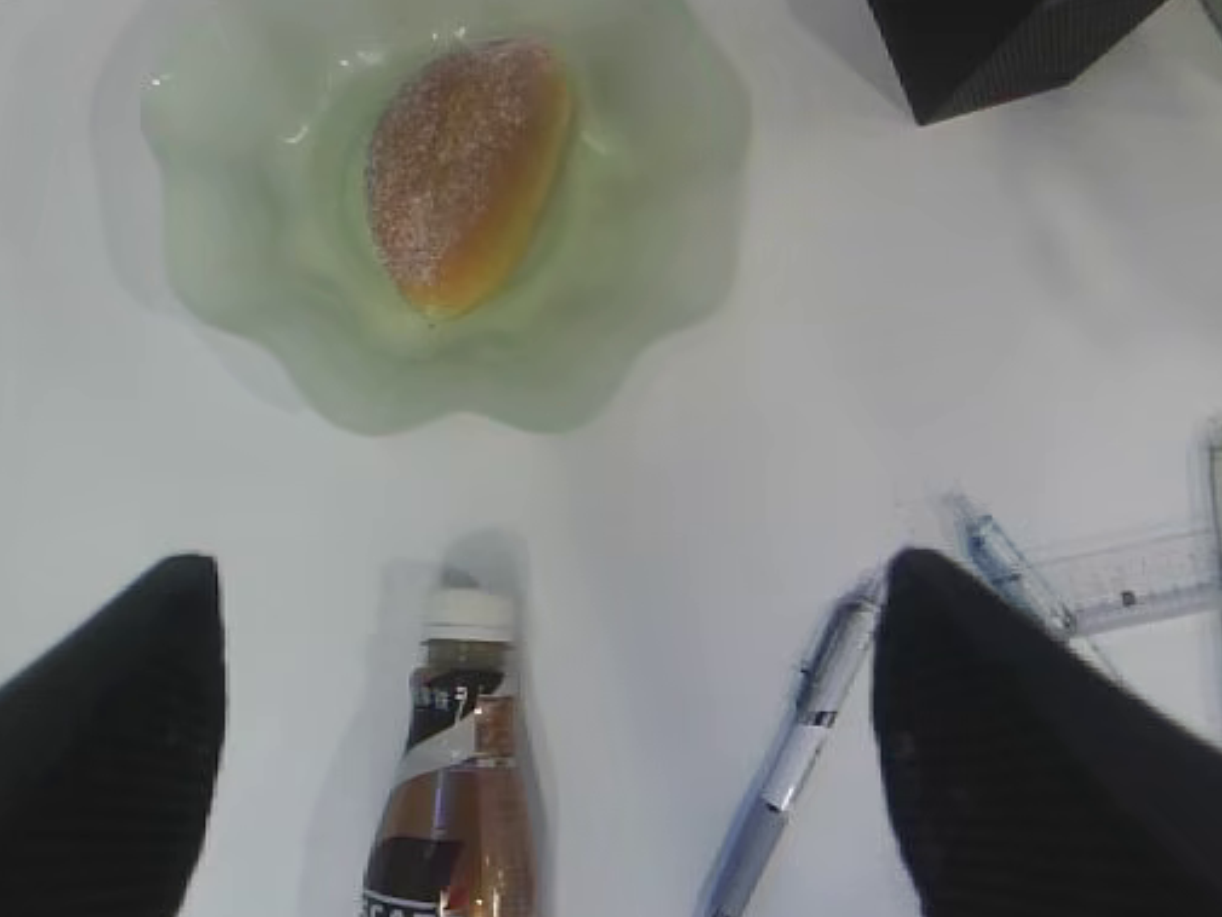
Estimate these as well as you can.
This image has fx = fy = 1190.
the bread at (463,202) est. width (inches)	2.7
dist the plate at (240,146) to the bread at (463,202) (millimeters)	98
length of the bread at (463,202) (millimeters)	105
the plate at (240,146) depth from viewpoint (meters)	0.454
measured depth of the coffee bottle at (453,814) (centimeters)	38.0
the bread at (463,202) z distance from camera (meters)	0.415
